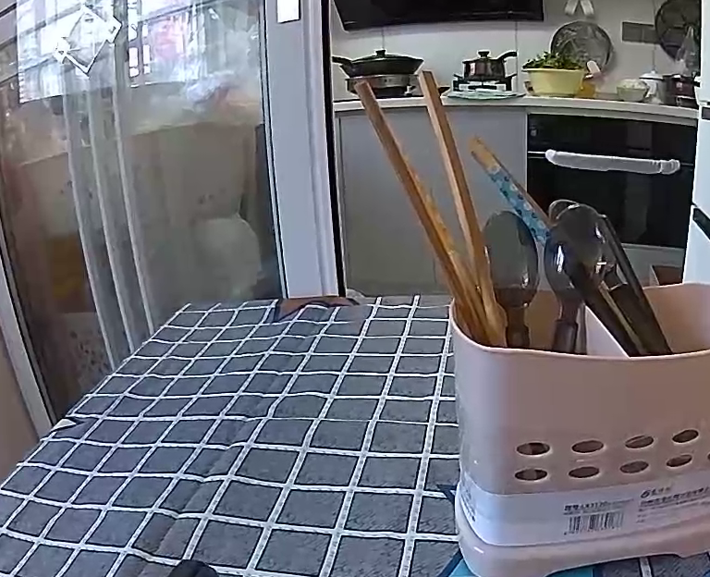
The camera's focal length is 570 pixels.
Q1. Along the viewing direction, how far away is the spot at pixel (91, 401)? Roughly is fine.
A1. 511 millimeters

Q2. Compared with the spot at pixel (440, 239), is the spot at pixel (486, 391) farther from the camera?
A2. no

Q3. Give me the range from the camera to the spot at pixel (514, 93). Roughly is fine.
A3. 1929 millimeters

